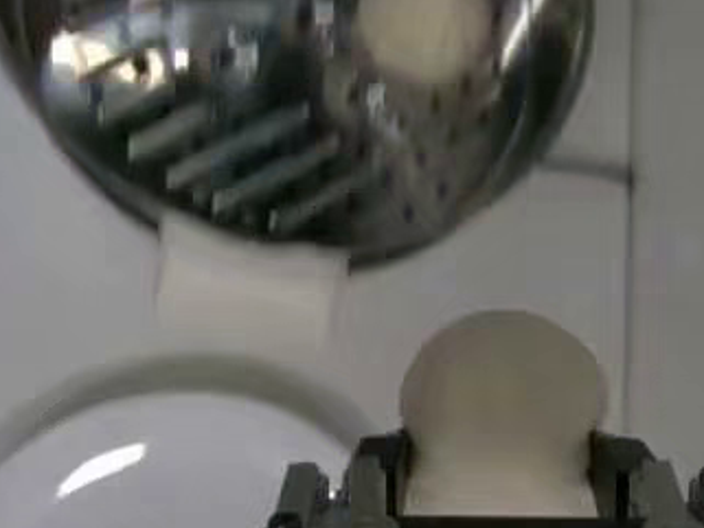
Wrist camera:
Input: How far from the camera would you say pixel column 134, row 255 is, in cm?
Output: 54.5 centimeters
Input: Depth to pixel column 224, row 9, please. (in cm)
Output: 42.8 centimeters
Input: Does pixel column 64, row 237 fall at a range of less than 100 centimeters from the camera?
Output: yes
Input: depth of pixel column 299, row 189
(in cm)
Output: 42.5 centimeters
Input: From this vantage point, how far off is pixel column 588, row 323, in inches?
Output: 23.7 inches
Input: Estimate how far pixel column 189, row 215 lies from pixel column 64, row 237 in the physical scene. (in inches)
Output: 6.7 inches
